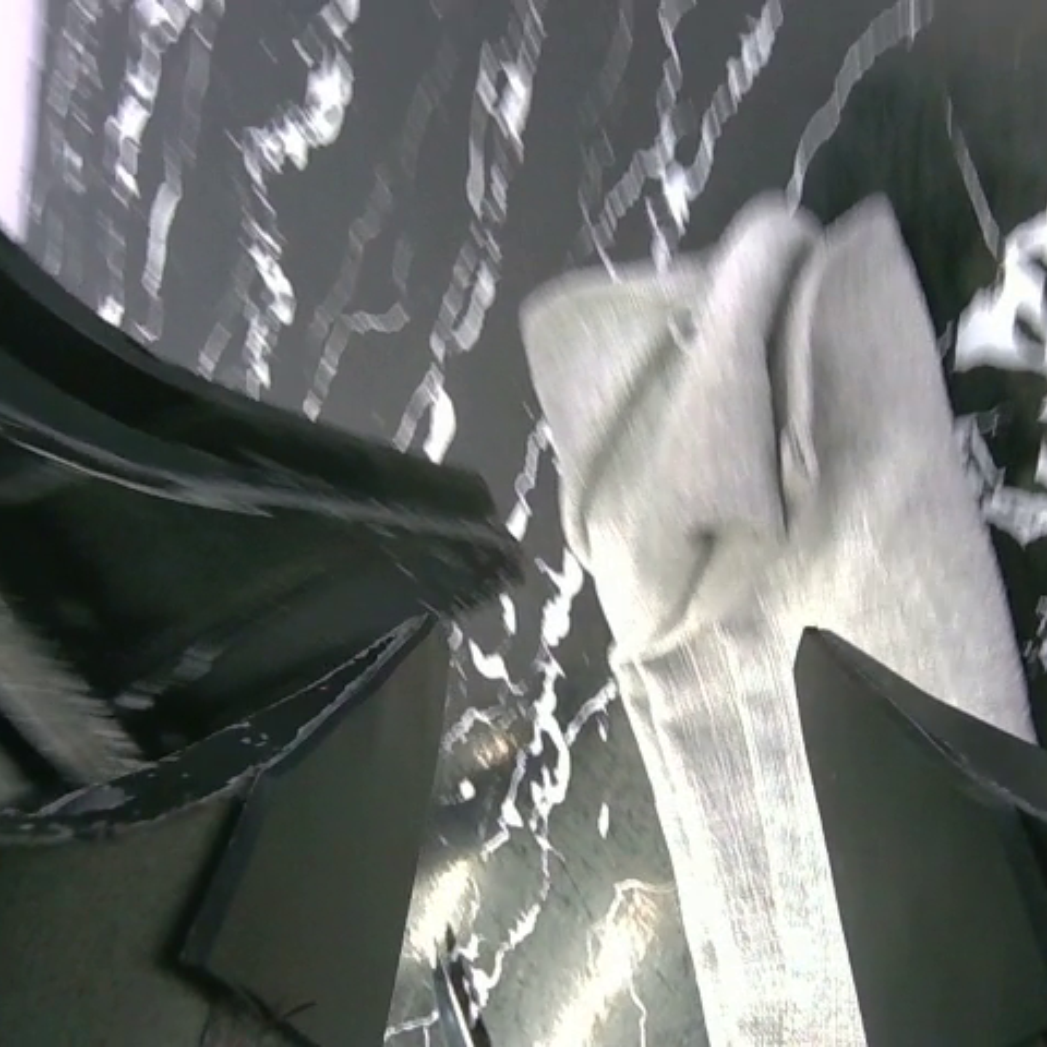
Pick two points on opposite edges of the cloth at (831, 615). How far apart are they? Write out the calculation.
True size: about 9.4 cm
Endpoints: (615, 674), (994, 572)
Apparent size = sqrt((994 - 615)^2 + (674 - 572)^2) = 392 px
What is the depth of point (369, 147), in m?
0.287
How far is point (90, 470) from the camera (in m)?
0.131
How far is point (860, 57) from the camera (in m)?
0.188
